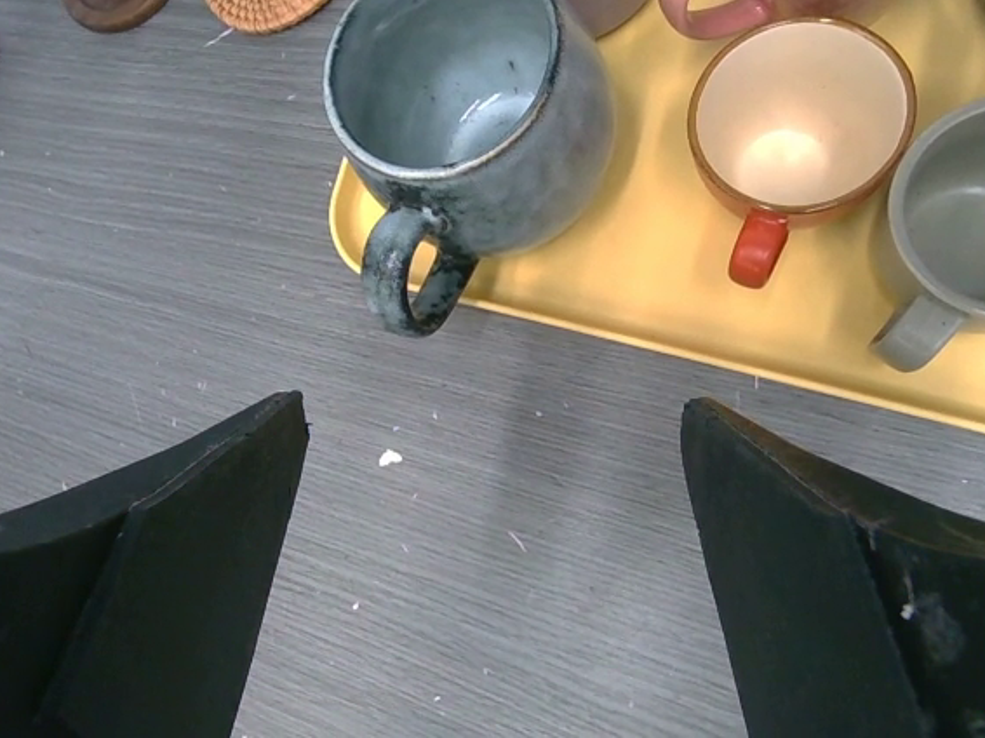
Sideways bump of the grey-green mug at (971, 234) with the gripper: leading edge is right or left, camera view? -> right
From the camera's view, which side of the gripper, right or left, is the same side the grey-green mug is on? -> right
